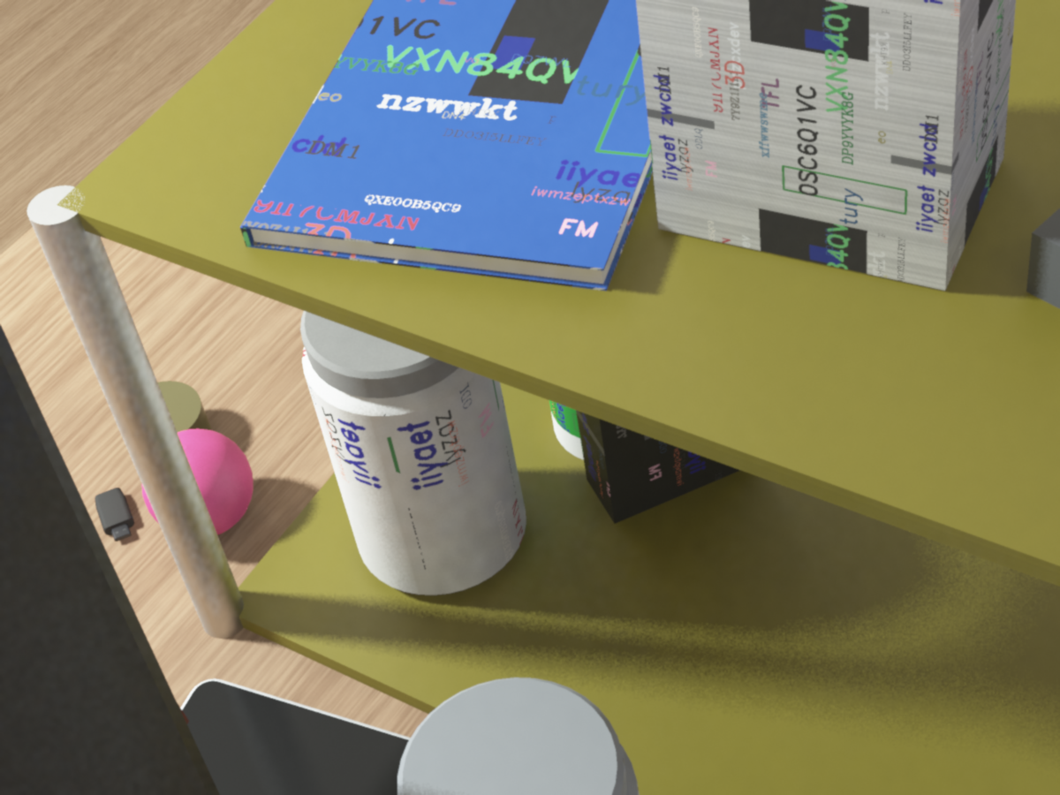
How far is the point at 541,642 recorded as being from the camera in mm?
796

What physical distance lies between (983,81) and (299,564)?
1.351 ft

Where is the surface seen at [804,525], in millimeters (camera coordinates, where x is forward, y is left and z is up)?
(821, -121, -56)

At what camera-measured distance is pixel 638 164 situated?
0.618 meters

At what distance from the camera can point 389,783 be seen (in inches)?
29.83

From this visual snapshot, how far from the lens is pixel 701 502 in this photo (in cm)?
83.7

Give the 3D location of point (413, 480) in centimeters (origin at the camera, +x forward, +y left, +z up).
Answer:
(75.7, 4.7, -3.3)

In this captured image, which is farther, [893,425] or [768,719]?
[768,719]

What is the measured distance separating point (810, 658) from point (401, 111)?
28.9cm

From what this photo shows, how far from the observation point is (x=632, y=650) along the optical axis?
0.787 metres

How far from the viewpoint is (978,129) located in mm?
561

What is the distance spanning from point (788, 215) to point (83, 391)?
483 millimetres

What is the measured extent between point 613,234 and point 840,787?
0.862ft

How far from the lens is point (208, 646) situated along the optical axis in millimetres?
827

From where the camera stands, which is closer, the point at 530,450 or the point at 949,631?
the point at 949,631

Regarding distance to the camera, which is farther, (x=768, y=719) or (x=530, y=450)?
(x=530, y=450)

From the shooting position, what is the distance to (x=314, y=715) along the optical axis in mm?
785
